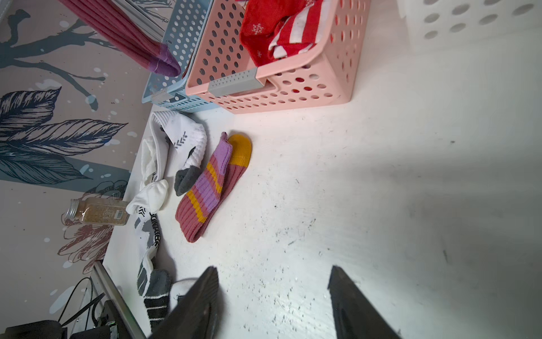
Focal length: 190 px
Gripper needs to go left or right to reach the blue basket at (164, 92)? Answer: Left
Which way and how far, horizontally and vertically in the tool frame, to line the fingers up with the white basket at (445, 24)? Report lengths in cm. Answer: 12.3cm right / 11.3cm up
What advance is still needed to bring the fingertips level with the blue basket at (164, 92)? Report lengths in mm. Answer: About 264mm
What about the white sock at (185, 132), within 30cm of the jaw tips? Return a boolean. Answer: False
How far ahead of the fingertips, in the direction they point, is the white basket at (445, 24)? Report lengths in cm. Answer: About 10.4cm
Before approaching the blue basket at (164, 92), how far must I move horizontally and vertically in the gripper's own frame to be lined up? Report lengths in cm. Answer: 17.8cm left / 5.2cm up
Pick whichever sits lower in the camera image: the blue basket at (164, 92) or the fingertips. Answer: The fingertips
